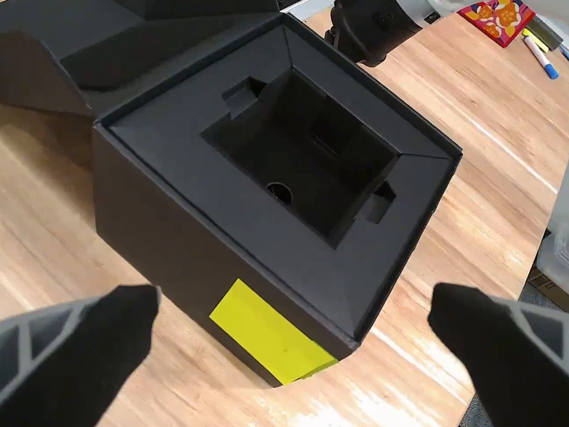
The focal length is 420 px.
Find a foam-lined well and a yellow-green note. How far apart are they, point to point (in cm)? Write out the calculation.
Foam-lined well: pixel (300, 160), depth: about 41.2 cm
Yellow-green note: pixel (270, 330), depth: about 28.1 cm
Difference across the image: about 12.1 cm
Depth difference = 41.2 - 28.1 = 13.1 cm
Total distance = sqrt(difference across the image^2 + depth difference^2) = sqrt(12.1^2 + 13.1^2) = 17.8 cm
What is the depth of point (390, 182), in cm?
33.5
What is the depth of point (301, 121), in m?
0.40
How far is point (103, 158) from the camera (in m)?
0.28
